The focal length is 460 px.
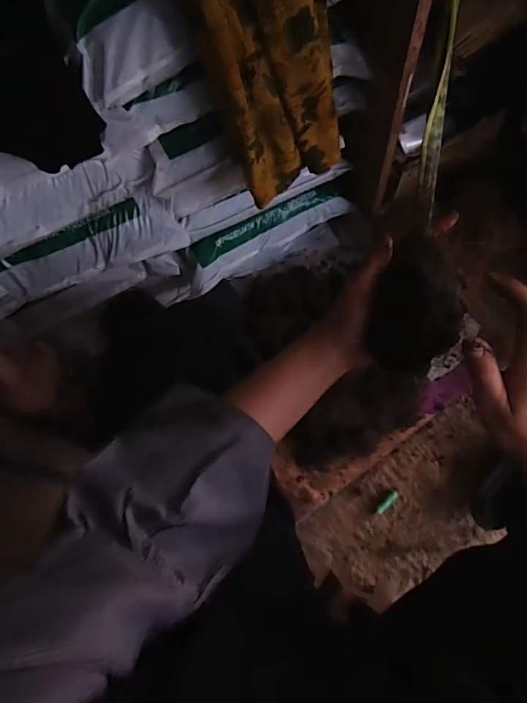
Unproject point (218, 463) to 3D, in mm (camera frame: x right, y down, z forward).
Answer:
(-27, 78, 364)

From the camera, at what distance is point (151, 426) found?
380mm

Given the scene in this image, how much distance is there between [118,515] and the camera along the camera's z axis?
1.151ft

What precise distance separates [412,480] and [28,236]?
695mm

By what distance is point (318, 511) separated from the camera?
0.843 meters

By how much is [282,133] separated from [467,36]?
0.408 metres

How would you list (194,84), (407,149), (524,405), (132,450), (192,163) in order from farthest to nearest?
(407,149) → (192,163) → (194,84) → (132,450) → (524,405)

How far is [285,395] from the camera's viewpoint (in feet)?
1.256

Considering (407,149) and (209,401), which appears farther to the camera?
(407,149)

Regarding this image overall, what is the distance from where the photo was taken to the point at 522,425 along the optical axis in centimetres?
29.0

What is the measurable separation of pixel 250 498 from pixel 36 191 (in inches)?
16.30

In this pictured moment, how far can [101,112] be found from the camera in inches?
18.18

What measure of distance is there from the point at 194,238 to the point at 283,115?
28.2 cm

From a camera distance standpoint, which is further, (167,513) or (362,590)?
(362,590)

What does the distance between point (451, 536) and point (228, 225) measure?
649 mm

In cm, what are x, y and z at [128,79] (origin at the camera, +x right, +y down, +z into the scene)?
(-12.7, -26.6, 44.8)

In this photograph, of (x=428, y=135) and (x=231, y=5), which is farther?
(x=231, y=5)

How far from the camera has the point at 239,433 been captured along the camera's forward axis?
0.370 metres

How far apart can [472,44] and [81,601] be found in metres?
0.863

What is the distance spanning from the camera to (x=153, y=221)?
0.667m

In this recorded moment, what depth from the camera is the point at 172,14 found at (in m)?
0.417

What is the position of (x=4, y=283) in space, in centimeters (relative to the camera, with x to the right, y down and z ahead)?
(-32.7, -9.7, 66.8)

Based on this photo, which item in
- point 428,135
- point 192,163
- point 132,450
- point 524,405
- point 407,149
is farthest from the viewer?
point 407,149
